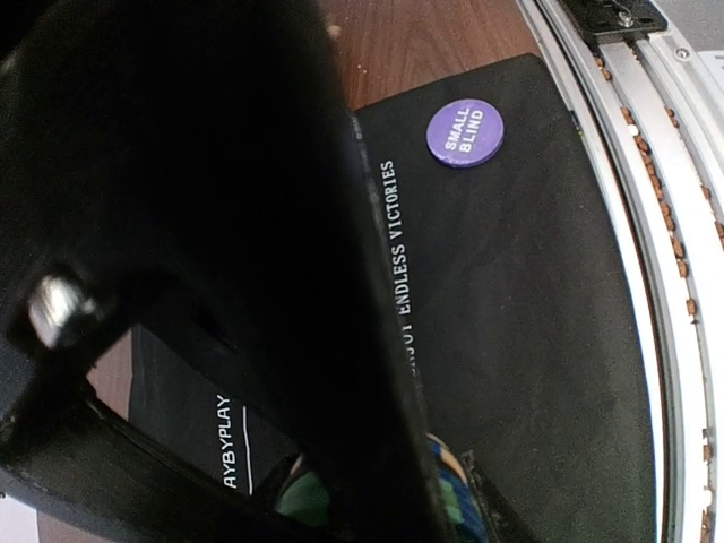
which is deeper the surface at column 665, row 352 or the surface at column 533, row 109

The more distant is the surface at column 533, row 109.

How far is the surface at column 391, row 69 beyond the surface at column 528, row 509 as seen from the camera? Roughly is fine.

My estimate is 13cm.

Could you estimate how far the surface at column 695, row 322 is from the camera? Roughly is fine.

14cm or so.

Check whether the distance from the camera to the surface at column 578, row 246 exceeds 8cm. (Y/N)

Y

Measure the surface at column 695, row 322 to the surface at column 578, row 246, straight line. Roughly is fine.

7cm

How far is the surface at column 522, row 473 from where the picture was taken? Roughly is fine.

Somewhere near 15cm.

